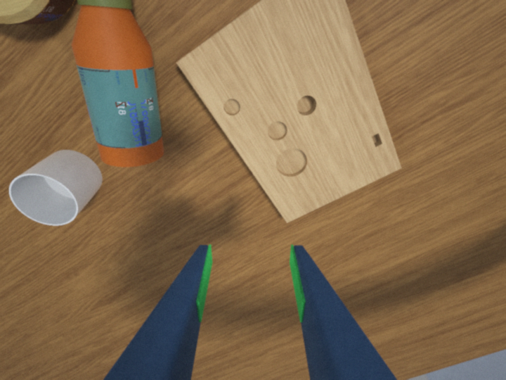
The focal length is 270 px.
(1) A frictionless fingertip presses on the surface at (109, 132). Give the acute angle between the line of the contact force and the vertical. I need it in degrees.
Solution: 10
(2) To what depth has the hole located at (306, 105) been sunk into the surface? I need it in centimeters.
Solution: 0.9
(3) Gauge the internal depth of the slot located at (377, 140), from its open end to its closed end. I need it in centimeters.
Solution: 0.7
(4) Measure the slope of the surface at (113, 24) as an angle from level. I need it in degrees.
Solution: 39
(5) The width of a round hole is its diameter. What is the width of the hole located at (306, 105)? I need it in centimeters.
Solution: 1.5
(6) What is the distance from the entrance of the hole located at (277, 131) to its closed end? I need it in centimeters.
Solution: 0.5
